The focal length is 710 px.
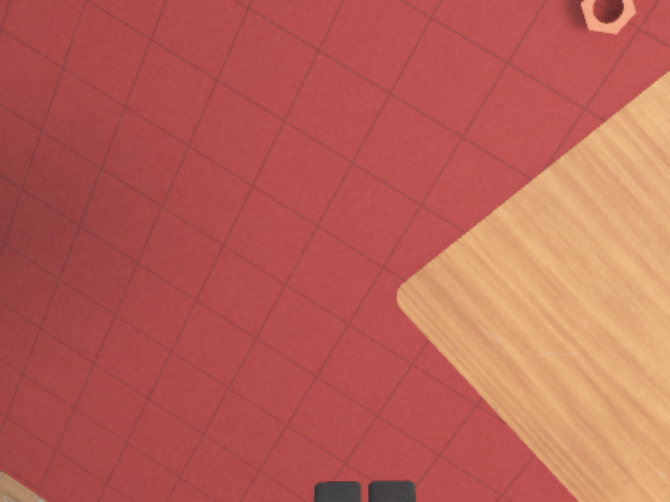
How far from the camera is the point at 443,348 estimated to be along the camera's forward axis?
1.215ft

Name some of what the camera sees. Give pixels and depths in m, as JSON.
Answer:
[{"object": "nut", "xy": [619, 19], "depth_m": 0.279}]

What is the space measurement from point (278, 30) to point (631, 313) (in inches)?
8.46

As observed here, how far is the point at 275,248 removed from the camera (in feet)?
1.25

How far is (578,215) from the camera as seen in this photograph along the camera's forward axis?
32.3cm

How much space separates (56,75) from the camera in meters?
0.38

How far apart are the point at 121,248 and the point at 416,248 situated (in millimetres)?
171

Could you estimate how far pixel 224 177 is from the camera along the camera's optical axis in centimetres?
37.4

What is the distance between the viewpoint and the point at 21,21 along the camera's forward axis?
378 mm

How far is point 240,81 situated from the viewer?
352 millimetres

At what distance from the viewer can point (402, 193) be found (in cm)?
34.7

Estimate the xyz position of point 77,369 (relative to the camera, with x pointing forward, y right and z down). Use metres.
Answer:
(0.455, -0.158, 0.072)

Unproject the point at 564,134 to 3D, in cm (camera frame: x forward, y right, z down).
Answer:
(31.3, 10.3, -5.2)
